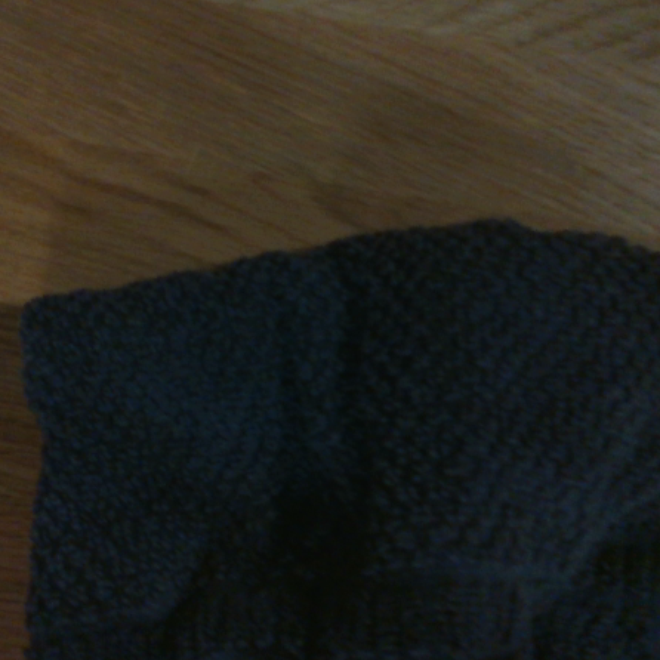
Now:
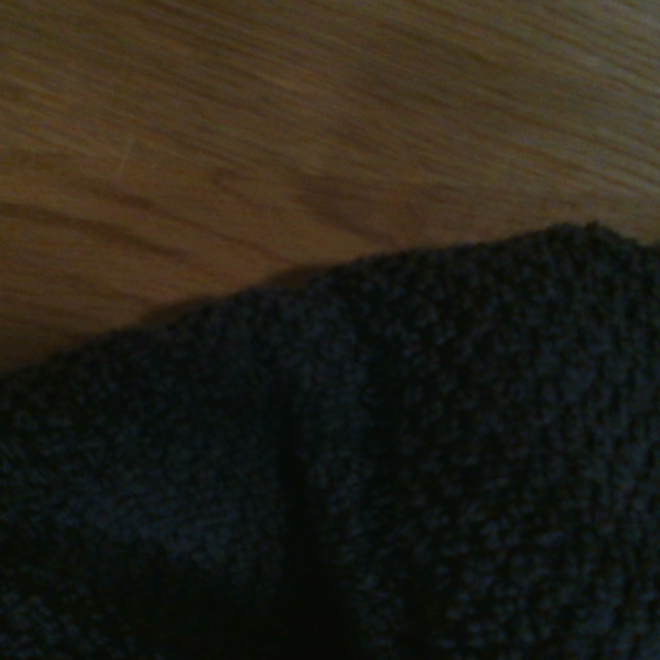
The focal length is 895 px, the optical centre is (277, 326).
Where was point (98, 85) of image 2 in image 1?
[179, 108]
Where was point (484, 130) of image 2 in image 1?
[451, 162]
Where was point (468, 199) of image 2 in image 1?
[435, 208]
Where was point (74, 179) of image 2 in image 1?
[156, 172]
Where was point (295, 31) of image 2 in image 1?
[322, 82]
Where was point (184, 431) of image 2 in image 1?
[218, 338]
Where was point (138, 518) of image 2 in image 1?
[182, 391]
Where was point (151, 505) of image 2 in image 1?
[192, 383]
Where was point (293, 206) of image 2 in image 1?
[309, 203]
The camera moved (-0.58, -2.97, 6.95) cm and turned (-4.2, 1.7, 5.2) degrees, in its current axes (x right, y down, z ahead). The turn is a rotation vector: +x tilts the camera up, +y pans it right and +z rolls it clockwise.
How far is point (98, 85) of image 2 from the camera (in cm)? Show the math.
In image 1: (179, 108)
Lens distortion: small
Corrected for the turn = (179, 108) rotated by (4.2, -1.7, -5.2) degrees = (127, 47)
Parallax in y = 47 − 85 = -38 px
Pixels from centre = 47 − 326 = -279 px
Depth = (focal length × move down − pixels from centre × move ahead) / parallax = (895 × (-2.97) − (-279) × 6.95) / (-38) = (-2658.15 − (-1939.05)) / (-38) = -719.1 / (-38) = 18.9 cm
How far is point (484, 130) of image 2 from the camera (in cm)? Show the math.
In image 1: (451, 162)
Lens distortion: small
Corrected for the turn = (451, 162) rotated by (4.2, -1.7, -5.2) degrees = (408, 80)
Parallax in x = 408 − 484 = -76 px
Pixels from centre = 408 − 277 = 131 px
Depth = (focal length × move right − pixels from centre × move ahead) / parallax = (895 × (-0.58) − 131 × 6.95) / (-76) = (-519.1 − 910.45) / (-76) = -1429.55 / (-76) = 18.8 cm
